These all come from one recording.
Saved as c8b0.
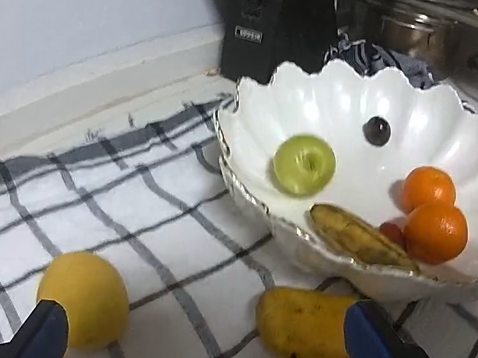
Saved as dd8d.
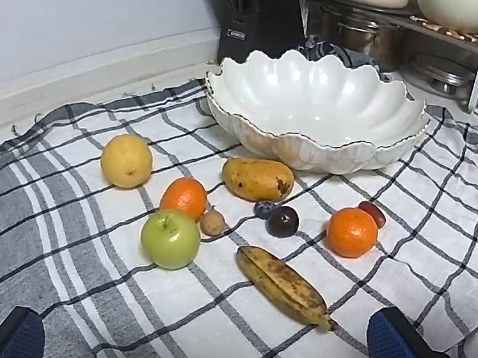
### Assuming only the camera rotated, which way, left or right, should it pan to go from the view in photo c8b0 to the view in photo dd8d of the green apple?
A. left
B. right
B

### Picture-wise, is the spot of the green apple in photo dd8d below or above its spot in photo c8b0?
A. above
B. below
B

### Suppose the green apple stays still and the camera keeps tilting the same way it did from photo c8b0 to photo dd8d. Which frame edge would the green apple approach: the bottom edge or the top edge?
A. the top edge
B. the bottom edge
B

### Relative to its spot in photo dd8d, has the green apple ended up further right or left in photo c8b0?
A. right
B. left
A

